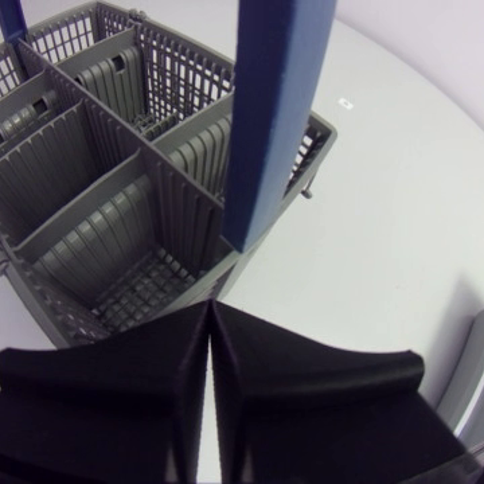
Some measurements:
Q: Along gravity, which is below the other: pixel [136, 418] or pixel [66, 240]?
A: pixel [66, 240]
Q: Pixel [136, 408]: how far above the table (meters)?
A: about 0.172 m
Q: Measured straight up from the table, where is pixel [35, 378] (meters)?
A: about 0.172 m
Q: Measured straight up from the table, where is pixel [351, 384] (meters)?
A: about 0.177 m
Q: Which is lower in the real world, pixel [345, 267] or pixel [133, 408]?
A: pixel [345, 267]
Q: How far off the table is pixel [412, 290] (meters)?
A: about 0.000 m
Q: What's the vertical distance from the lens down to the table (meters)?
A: about 0.216 m
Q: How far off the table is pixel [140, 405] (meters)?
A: about 0.173 m
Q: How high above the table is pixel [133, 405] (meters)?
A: about 0.173 m
